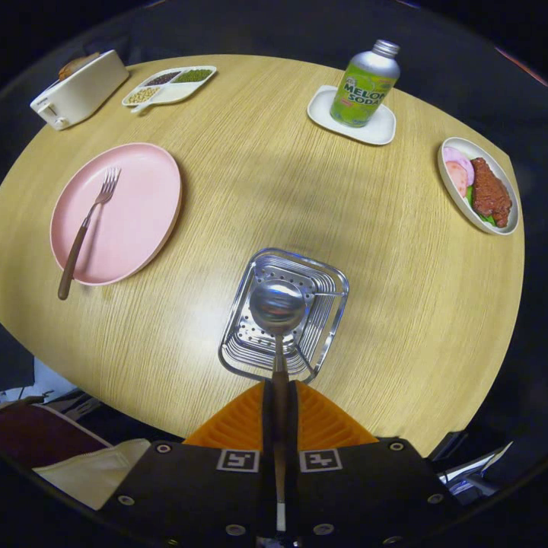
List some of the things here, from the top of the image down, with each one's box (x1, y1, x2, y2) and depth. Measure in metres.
- white divided plate: [307, 85, 396, 145], 0.269 m
- pink plate: [50, 143, 181, 285], 0.242 m
- fork with brown handle: [58, 167, 121, 300], 0.239 m

